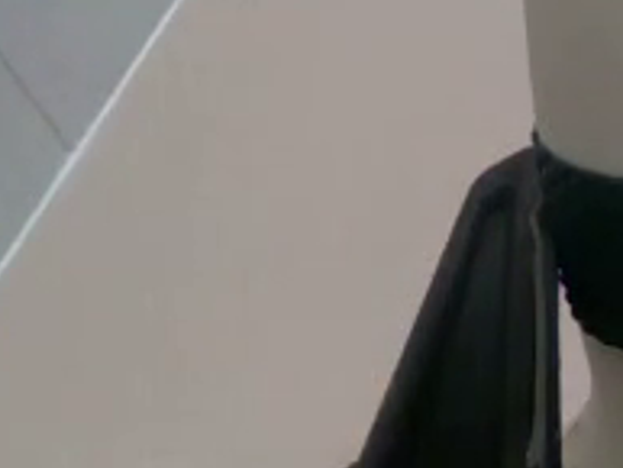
**Out of the spot at pixel [501, 366] and the spot at pixel [314, 282], which is closer in?**
Closer: the spot at pixel [501, 366]

**nearer the camera? the spot at pixel [337, 427] or the spot at pixel [195, 305]**
I'd say the spot at pixel [337, 427].

**Say the depth of the spot at pixel [482, 369].**
Roughly 8.2 cm from the viewpoint.

**Say the depth of the spot at pixel [237, 82].**
Its depth is about 63.2 cm.

**If I'm looking through this camera, how far away is the spot at pixel [379, 166]?**
Around 55.3 cm.

